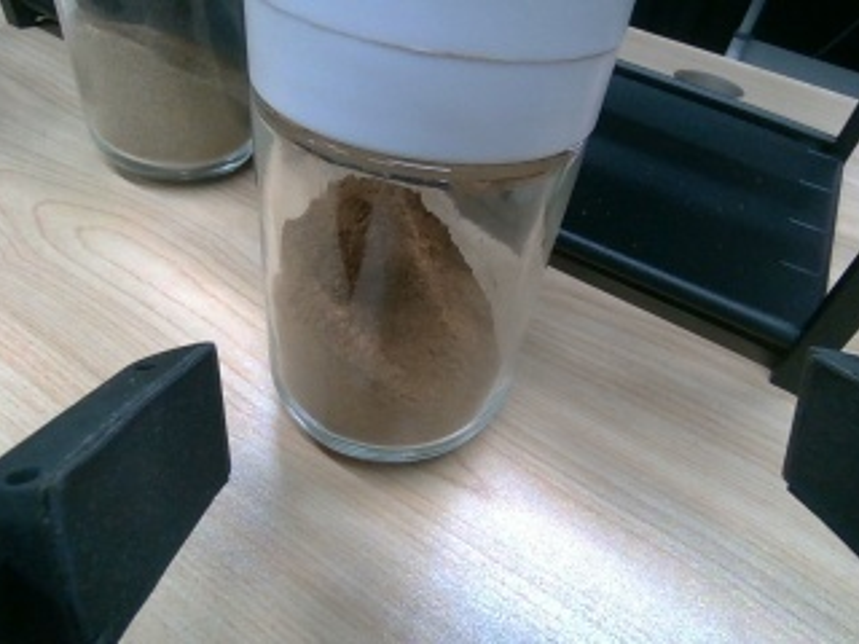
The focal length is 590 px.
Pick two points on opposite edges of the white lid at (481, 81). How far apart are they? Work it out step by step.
Physical size ≈ 5.3 cm
Opposite edges: (253, 81), (605, 81)
Size in pixels = 605 - 253 = 352 px
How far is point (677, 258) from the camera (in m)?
0.207
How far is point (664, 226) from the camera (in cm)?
22.3
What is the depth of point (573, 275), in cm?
21.0
